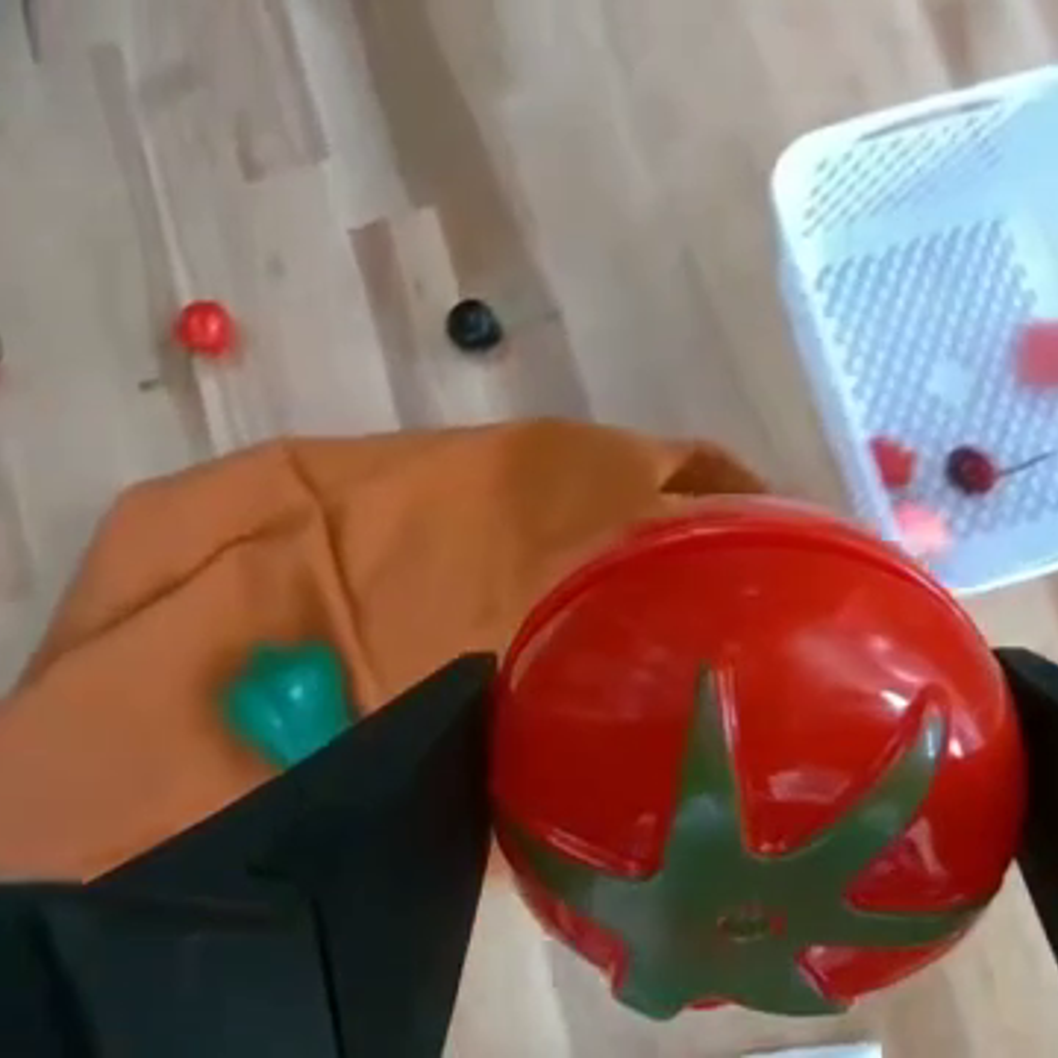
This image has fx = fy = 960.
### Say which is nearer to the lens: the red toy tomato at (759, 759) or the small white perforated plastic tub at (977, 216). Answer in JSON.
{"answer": "red toy tomato"}

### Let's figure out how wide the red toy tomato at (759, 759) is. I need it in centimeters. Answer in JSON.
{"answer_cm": 5.0}

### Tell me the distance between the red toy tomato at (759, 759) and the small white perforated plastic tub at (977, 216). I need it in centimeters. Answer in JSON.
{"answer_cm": 43.9}

